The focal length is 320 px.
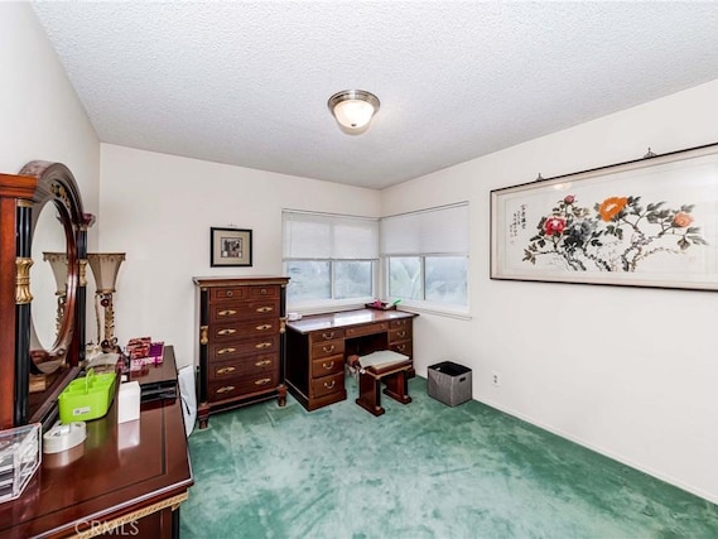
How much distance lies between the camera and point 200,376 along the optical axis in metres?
2.78

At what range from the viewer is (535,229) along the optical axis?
2.65 m

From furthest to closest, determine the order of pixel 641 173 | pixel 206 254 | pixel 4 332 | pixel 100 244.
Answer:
1. pixel 206 254
2. pixel 100 244
3. pixel 641 173
4. pixel 4 332

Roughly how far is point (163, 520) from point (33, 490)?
0.36m

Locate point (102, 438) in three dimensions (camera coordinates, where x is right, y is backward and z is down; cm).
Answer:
(-94, -119, 62)

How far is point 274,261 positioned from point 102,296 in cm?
166

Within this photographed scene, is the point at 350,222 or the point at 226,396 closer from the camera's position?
the point at 226,396

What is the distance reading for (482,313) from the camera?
310 centimetres

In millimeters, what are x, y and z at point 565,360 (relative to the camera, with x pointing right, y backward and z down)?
(1611, -2494, 707)

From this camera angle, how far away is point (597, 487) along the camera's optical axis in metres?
1.97

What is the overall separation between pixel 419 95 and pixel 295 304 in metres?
2.63

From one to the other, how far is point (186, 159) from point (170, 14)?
6.44 feet

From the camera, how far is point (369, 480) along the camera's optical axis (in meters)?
2.06

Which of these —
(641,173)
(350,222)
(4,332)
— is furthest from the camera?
(350,222)

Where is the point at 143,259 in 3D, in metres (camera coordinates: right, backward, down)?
(-1.92, -2.90, -0.09)

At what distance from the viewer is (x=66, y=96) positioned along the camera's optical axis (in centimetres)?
175

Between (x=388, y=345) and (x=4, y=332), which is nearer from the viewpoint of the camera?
(x=4, y=332)

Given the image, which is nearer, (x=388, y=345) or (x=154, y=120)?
(x=154, y=120)

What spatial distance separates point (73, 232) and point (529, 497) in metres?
2.95

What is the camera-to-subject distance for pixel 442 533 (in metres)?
1.66

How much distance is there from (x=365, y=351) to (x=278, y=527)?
88.8 inches

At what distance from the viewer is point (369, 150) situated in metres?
2.91

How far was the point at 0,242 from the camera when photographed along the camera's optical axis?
102cm
